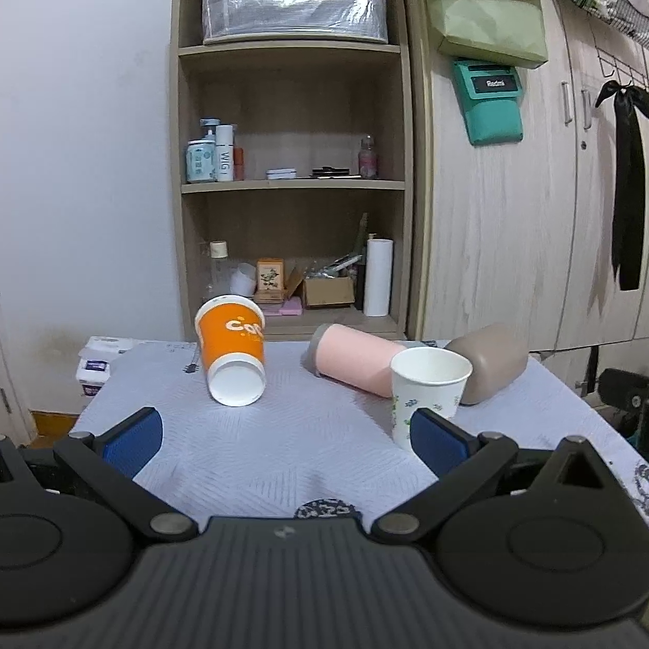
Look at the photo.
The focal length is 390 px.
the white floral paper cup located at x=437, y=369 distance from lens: 33.2 cm
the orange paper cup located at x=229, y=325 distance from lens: 42.5 cm
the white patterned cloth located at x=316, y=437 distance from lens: 34.5 cm
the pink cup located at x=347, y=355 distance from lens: 40.9 cm
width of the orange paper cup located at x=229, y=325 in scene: 6.7 cm
